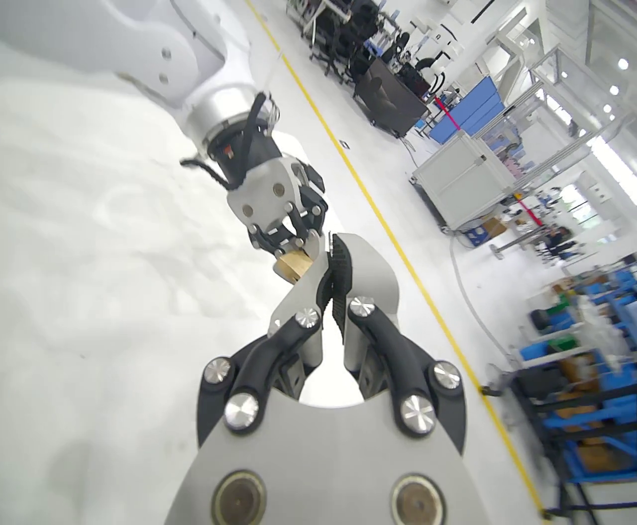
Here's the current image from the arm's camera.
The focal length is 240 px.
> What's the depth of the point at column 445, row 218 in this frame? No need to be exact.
2.9 m
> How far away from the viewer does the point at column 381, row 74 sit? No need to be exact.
3.4 m
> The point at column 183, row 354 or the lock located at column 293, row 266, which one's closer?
The lock located at column 293, row 266
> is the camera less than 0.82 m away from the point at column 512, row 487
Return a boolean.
False
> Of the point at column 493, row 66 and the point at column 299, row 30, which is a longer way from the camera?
The point at column 493, row 66
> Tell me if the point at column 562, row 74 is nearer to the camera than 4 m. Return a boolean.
True
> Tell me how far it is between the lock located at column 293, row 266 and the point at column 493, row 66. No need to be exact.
10.0 m
